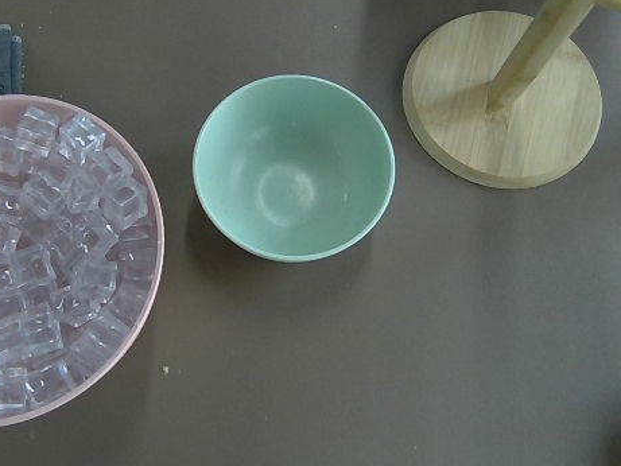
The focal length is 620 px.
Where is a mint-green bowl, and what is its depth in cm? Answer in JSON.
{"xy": [292, 156], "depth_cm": 46.2}
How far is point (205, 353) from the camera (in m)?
0.434
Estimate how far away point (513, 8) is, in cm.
51.7
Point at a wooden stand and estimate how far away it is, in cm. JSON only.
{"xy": [503, 103], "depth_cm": 46.9}
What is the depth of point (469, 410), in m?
0.418
